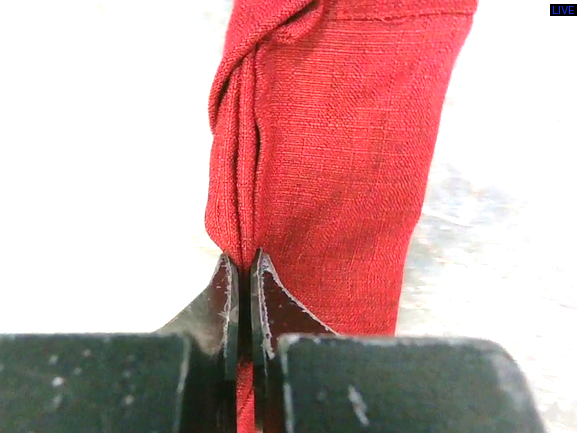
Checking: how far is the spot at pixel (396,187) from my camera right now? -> Close to 161 millimeters.
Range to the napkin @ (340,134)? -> Roughly 155 millimeters.
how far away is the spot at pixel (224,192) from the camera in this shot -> Roughly 137 millimeters from the viewpoint.
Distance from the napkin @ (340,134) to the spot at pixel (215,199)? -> About 55 millimeters apart.
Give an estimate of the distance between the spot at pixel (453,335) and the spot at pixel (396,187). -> The distance is about 74 millimeters.
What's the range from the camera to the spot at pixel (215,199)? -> The depth is 139 millimeters.
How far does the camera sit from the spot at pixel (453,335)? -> Approximately 181 millimeters.
